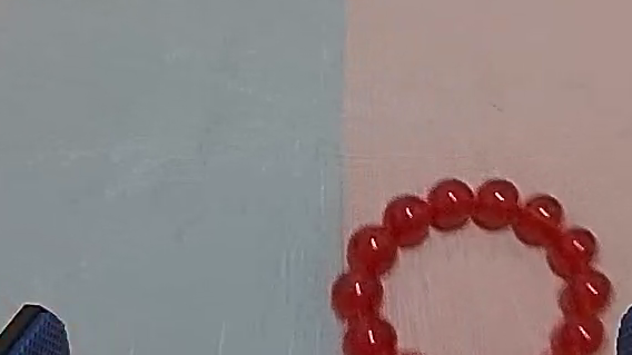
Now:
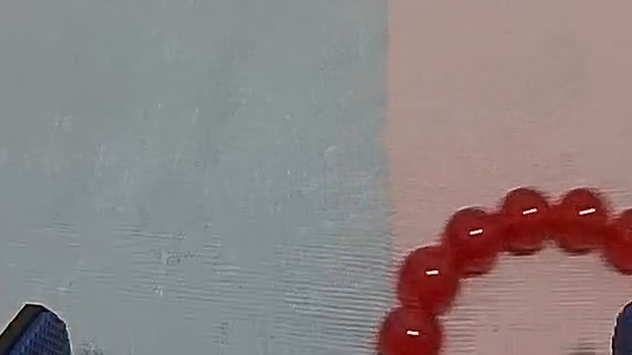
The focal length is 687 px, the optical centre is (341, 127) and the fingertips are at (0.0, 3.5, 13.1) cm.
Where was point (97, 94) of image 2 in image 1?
[106, 107]
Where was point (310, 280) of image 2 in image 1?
[282, 267]
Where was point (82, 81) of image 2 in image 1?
[93, 97]
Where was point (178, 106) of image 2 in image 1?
[174, 118]
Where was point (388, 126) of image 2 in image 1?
[344, 129]
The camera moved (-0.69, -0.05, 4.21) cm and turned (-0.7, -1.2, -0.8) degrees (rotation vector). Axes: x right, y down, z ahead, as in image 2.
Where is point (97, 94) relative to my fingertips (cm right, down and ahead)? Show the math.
Same point in image 1: (106, 107)
Lens distortion: small
Corrected for the turn = (106, 107) rotated by (0.7, 1.2, 0.8) degrees = (122, 96)
Shift in x = 122 - 97 = 25 px
Pixels from centre = 122 - 341 = -219 px
Depth = (focal length · move right - pixels from centre · move ahead) / shift = (687 · (-0.69) - (-219) · 4.21) / 25 = (-474.03 - (-921.99)) / 25 = 447.96 / 25 = 17.9 cm
Right of the camera ≈ -6.7 cm
Down from the camera ≈ -0.9 cm
Offset = (right, down, depth) - fingertips = (-6.7, -0.9, 17.9) - (0.0, 3.5, 13.1) = (-6.7, -4.4, 4.8) cm
Would closing now pinch that exact spot? no
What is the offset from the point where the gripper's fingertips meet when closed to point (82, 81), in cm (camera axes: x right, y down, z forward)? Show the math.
Same point in image 1: (93, 97)
Lens distortion: large, but it mostly cancels out here
Corrected for the turn = (93, 97) rotated by (0.7, 1.2, 0.8) degrees = (109, 85)
Shift in x = 109 - 82 = 27 px
Pixels from centre = 109 - 341 = -232 px
Depth = (focal length · move right - pixels from centre · move ahead) / shift = (687 · (-0.69) - (-232) · 4.21) / 27 = (-474.03 - (-976.72)) / 27 = 502.69 / 27 = 18.6 cm
Right of the camera ≈ -7.4 cm
Down from the camera ≈ -1.3 cm
Offset = (right, down, depth) - fingertips = (-7.4, -1.3, 18.6) - (0.0, 3.5, 13.1) = (-7.4, -4.8, 5.5) cm
Would closing now pinch that exact spot? no
